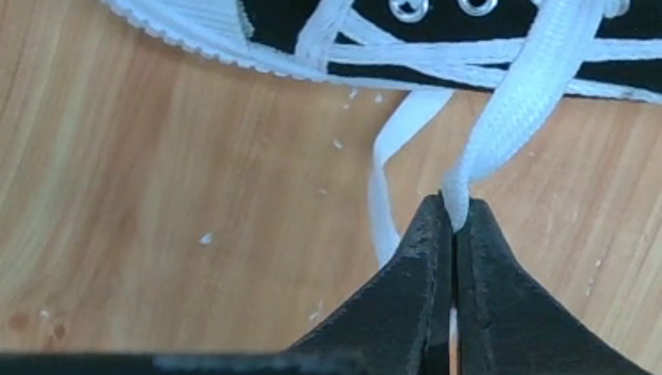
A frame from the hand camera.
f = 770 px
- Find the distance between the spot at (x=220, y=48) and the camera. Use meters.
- Roughly 0.185 m.
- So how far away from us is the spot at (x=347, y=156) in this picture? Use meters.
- 0.230 m, roughly.
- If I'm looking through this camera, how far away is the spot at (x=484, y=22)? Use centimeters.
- Depth: 16.1 cm.
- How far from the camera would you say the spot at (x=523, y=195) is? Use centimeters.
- Looks like 23.3 cm.
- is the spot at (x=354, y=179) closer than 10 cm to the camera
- No
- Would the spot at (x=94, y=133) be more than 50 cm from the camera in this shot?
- No
